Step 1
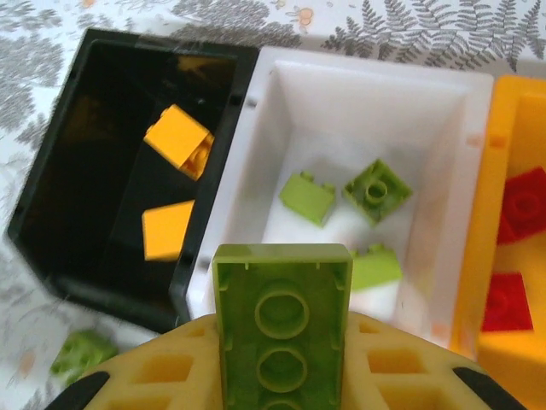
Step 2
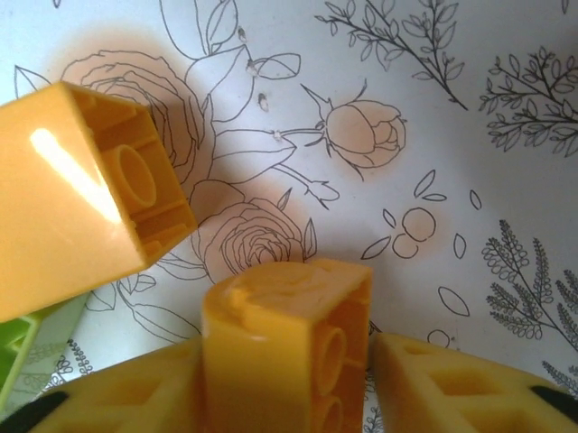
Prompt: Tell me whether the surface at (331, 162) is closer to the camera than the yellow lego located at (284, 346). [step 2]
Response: No.

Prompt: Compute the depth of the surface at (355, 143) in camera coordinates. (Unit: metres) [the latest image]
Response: Close to 0.084 m.

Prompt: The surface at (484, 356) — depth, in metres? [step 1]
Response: 0.199 m or so.

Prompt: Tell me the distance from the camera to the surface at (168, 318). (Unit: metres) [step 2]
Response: 0.092 m from the camera.

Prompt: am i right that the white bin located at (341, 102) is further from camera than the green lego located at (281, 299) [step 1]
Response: Yes.

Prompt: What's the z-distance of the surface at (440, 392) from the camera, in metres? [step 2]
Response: Depth: 0.062 m.

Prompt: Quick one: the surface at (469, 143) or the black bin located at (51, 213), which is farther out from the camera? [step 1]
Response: The black bin located at (51, 213), I'd say.

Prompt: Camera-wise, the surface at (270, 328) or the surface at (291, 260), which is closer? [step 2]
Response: It's the surface at (270, 328).

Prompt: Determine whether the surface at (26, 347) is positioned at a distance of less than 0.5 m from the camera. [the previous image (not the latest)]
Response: Yes.

